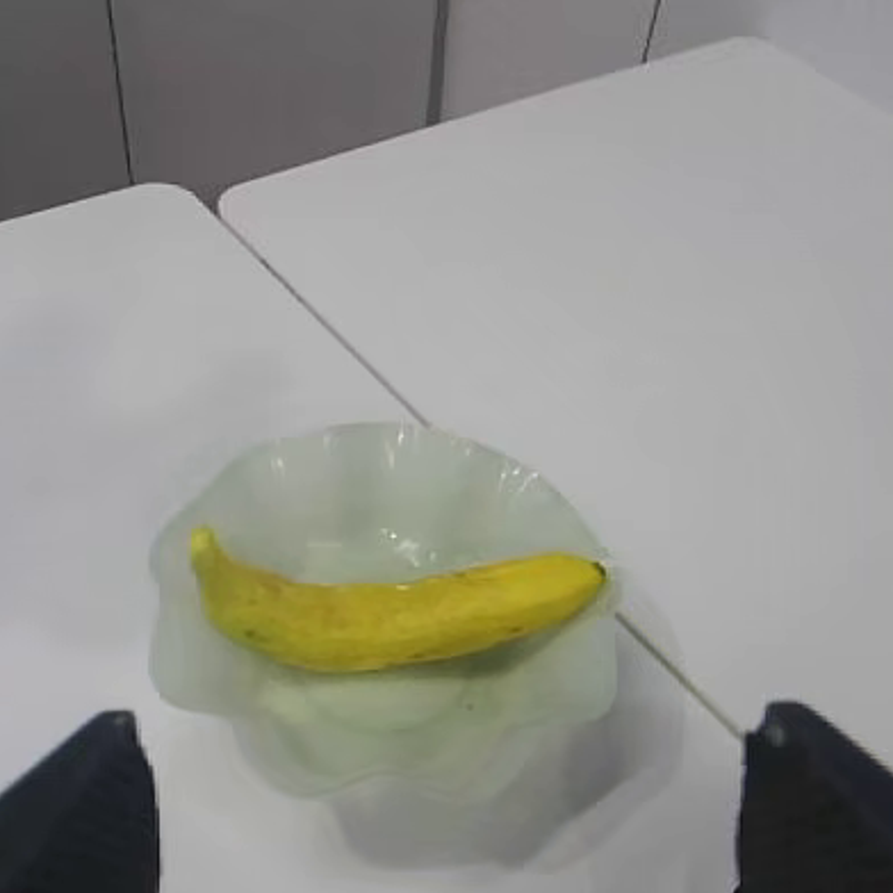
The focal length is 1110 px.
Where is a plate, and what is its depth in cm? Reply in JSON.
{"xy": [408, 739], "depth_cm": 49.0}
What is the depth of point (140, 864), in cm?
11.0
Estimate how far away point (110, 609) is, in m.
0.544
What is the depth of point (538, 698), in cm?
50.8
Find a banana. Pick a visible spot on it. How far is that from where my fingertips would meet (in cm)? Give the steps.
Where the fingertips would meet: at (445, 734), depth ~ 12.1 cm
Banana: at (395, 602), depth ~ 49.2 cm
Ahead = object depth - fingertip depth = 49.2 - 12.1 = 37.1 cm
Right of the fingertips ~ -2.6 cm
Down from the fingertips ~ 2.0 cm
Straight-line distance = sqrt(ahead**2 + right**2 + down**2) = sqrt(37.1**2 + (-2.6)**2 + 2.0**2) = 37.2 cm
